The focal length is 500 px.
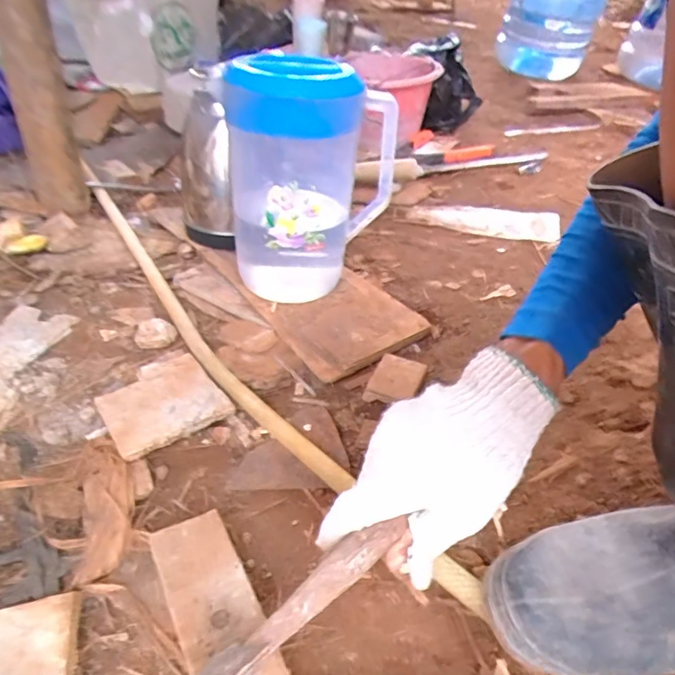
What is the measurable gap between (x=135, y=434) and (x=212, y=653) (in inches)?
8.87

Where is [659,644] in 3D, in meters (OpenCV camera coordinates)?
(0.198, 0.189, 0.306)

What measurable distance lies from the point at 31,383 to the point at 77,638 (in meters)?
0.291

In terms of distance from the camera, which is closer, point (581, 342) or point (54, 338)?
point (581, 342)

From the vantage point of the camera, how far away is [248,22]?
1389 millimetres

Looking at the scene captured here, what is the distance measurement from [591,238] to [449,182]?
65.1 cm

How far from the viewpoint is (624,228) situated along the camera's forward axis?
0.269 m

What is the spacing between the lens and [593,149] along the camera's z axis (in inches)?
41.26

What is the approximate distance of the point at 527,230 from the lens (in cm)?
79.4

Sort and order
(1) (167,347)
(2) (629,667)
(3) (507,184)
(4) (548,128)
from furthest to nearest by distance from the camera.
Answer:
(4) (548,128) > (3) (507,184) > (1) (167,347) > (2) (629,667)

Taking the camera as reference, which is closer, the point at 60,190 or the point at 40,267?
the point at 40,267

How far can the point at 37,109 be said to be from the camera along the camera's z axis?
770mm

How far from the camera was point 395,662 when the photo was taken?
0.342 meters

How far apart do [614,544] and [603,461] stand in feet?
0.420

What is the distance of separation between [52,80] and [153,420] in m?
0.601

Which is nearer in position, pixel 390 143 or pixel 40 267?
pixel 390 143

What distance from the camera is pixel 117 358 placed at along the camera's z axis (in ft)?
1.907

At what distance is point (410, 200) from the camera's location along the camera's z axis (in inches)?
35.57

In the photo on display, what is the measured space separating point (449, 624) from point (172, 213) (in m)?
0.749

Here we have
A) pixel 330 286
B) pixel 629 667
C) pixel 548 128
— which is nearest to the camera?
pixel 629 667

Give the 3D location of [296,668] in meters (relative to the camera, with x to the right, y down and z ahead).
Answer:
(-0.028, 0.230, 0.345)

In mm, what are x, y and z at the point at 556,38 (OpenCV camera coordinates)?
(581, -792, 1319)

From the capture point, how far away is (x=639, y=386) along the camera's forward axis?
1.780ft
